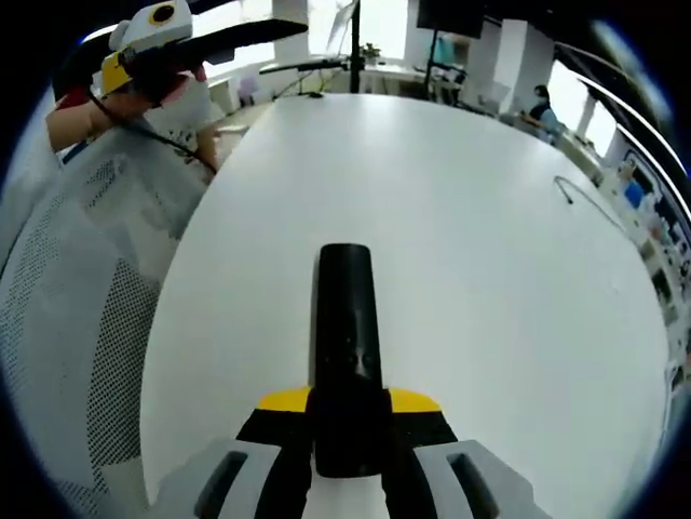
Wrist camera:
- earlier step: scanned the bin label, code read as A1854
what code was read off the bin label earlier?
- the bin label code was A1854.
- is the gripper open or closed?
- it's partly closed, with its jaws around an object.
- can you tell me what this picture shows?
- a wide-angle view from a gripper over a big white table in a bright office-like room, with a dark cylindrical object at the jaws and someone holding another device on the left.
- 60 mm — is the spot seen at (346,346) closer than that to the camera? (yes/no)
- no
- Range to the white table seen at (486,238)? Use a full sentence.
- The estimated depth of the white table seen at (486,238) from the camera is 194 mm.
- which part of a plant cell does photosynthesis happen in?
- the chloroplasts
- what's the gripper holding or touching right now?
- a black cylindrical object
